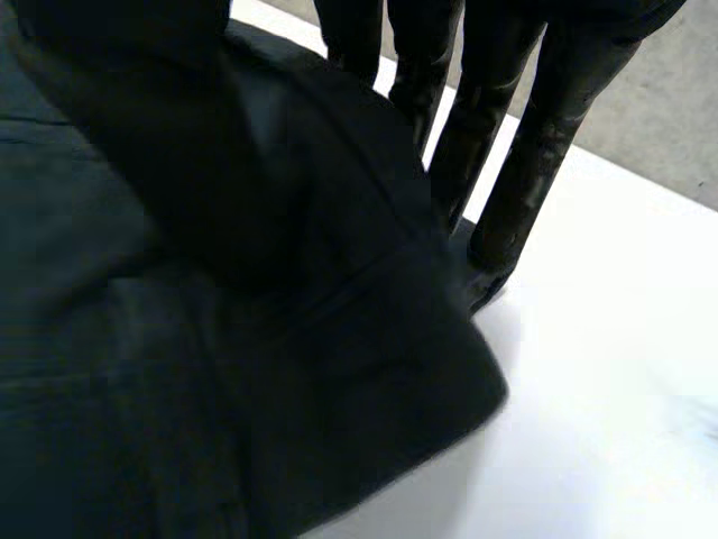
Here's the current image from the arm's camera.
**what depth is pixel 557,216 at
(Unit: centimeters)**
33.6 cm

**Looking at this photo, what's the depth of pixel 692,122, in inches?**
18.2 in

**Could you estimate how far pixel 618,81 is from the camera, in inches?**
19.0 in

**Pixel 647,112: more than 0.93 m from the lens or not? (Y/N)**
N

